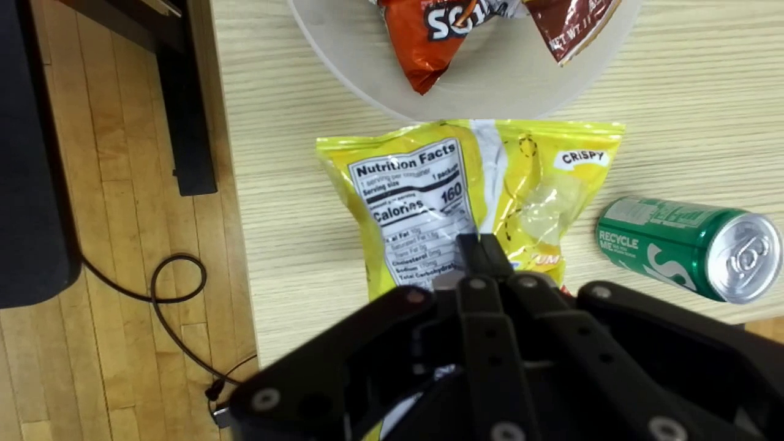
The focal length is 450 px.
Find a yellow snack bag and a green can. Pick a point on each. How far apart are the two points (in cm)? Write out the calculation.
Yellow snack bag: at (422, 184), depth ≈ 16.2 cm
Green can: at (667, 239), depth ≈ 28.8 cm
Offset across the image ≈ 16.7 cm
Depth offset = 28.8 - 16.2 = 12.6 cm
Total distance = √(offset across the image² + depth offset²) = √(16.7² + 12.6²) = 20.9 cm
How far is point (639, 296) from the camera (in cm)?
11.9
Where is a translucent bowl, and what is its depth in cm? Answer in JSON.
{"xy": [478, 101], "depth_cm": 30.6}
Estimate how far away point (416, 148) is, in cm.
16.1
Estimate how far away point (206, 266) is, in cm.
102.5
